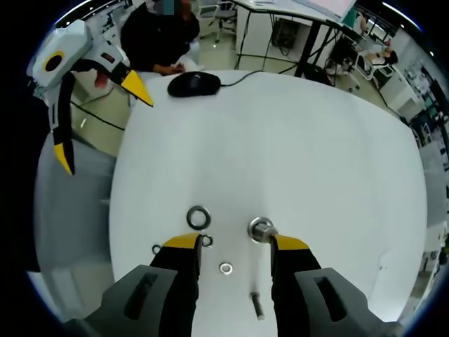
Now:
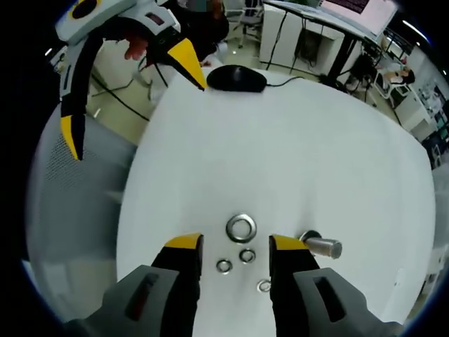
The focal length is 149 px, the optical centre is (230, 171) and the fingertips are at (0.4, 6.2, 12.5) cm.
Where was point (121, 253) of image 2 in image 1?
[115, 255]
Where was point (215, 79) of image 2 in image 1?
[174, 88]
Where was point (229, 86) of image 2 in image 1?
[187, 93]
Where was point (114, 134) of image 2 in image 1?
[96, 150]
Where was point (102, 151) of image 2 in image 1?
[89, 166]
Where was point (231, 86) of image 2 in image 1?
[189, 92]
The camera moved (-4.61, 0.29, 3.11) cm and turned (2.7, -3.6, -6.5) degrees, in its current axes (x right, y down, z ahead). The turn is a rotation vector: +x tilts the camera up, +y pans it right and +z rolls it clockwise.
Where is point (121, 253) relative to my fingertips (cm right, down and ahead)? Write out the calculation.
Same point in image 1: (115, 255)
Lens distortion: too large to triangulate
Depth ≈ 15.1 cm
Right of the camera ≈ -16.2 cm
Down from the camera ≈ 12.2 cm
Offset = (right, down, depth) - fingertips = (-16.2, 12.2, 15.1) - (0.4, 6.2, 12.5) = (-16.6, 6.0, 2.6) cm
Between the fingers? no
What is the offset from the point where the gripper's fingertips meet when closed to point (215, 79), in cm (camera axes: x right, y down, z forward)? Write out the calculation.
Same point in image 1: (174, 88)
Lens distortion: too large to triangulate
Depth ≈ 22.7 cm
Right of the camera ≈ -2.7 cm
Down from the camera ≈ -16.3 cm
Offset = (right, down, depth) - fingertips = (-2.7, -16.3, 22.7) - (0.4, 6.2, 12.5) = (-3.1, -22.5, 10.2) cm
Between the fingers? no
